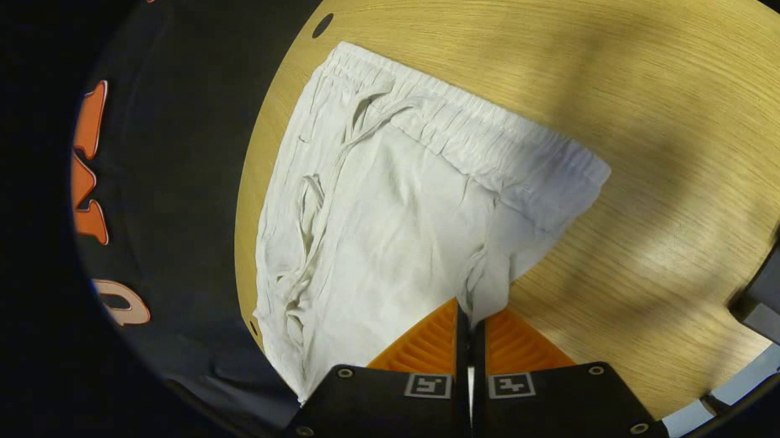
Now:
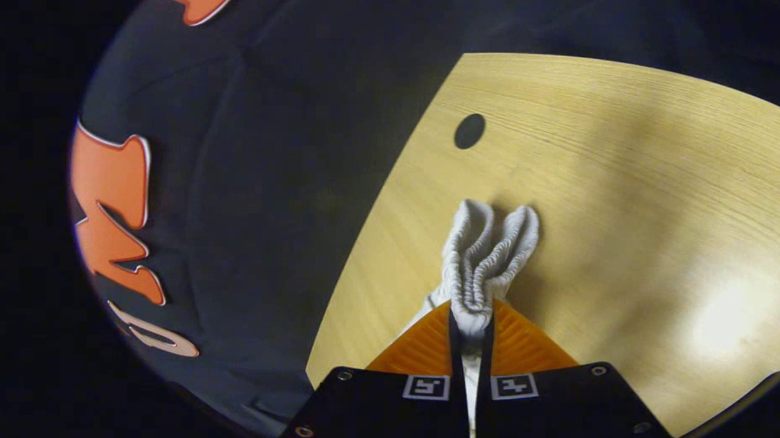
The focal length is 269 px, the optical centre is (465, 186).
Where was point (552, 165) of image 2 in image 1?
[360, 23]
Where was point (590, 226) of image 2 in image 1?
[371, 46]
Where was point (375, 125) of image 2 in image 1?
[262, 41]
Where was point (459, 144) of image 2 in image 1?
[315, 37]
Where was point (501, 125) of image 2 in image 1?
[341, 15]
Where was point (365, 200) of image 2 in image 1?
[255, 104]
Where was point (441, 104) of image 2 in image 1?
[314, 18]
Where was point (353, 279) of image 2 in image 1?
[246, 175]
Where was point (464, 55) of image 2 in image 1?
out of view
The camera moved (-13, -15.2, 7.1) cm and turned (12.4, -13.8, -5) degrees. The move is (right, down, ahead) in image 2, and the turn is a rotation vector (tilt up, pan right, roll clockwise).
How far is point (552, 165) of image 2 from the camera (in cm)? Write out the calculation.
Match in image 1: (360, 23)
Lens distortion: too large to triangulate
Depth by eye ≈ 25.8 cm
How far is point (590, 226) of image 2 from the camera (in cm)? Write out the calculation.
Match in image 1: (371, 46)
Lens distortion: too large to triangulate
Depth by eye ≈ 20.9 cm
